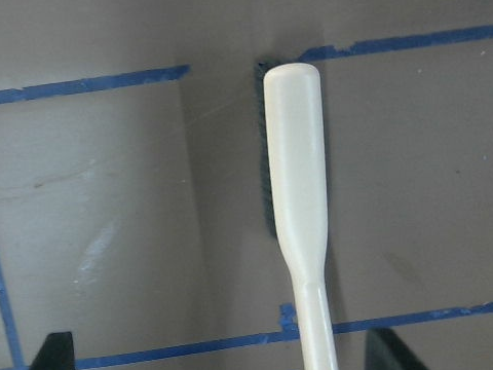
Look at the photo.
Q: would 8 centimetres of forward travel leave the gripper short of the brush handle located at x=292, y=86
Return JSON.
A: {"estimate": true}
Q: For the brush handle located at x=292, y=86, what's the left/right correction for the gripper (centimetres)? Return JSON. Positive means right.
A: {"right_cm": 7.1}
